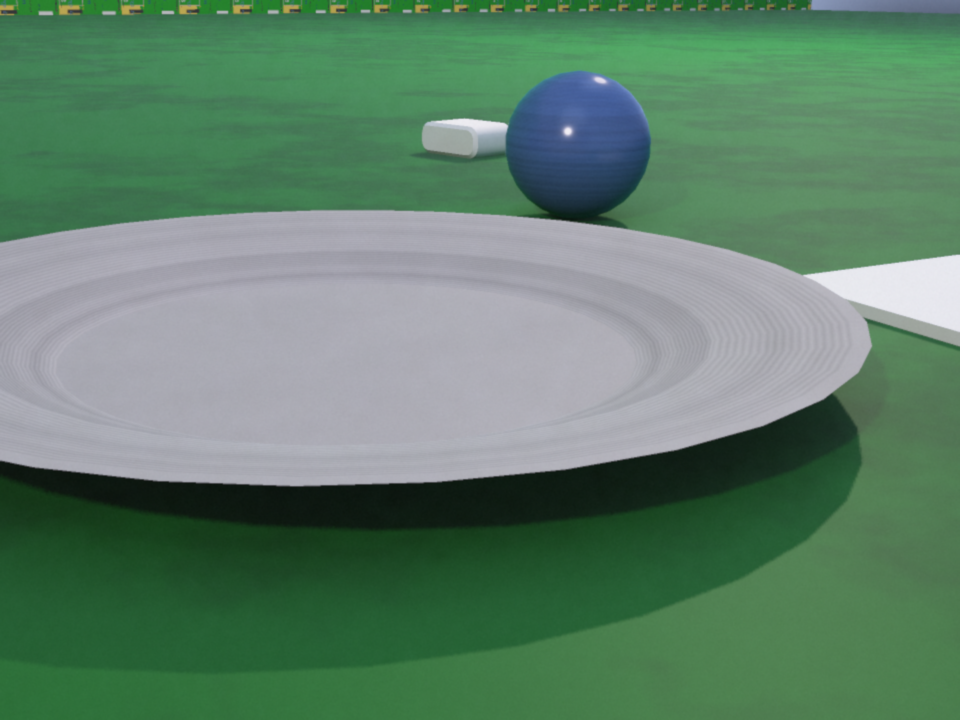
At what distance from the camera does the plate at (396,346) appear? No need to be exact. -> 27 centimeters.
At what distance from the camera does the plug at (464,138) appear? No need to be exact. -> 60 centimeters.
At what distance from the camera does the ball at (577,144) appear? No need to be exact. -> 42 centimeters.
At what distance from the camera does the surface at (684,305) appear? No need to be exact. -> 29 centimeters.
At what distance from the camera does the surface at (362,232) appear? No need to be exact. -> 35 centimeters.
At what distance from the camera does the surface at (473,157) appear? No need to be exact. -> 60 centimeters.
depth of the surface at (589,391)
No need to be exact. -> 25 centimeters.
